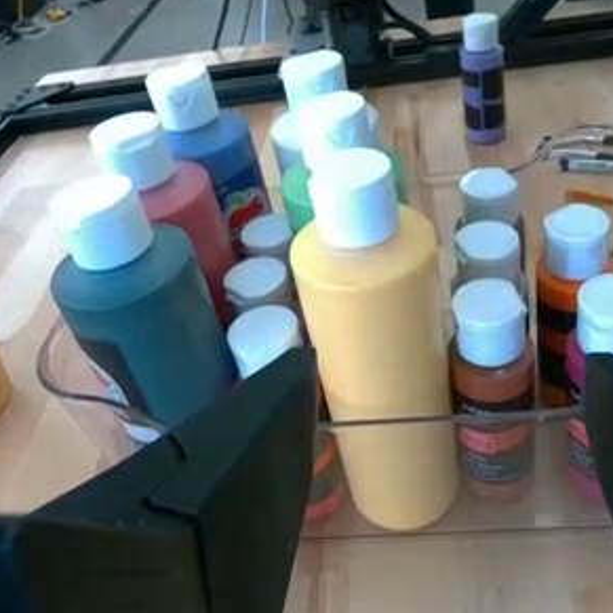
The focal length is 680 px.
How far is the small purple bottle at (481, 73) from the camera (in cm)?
53.4
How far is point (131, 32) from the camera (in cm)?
357.2
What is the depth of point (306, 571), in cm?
28.5
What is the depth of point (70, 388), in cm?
25.0
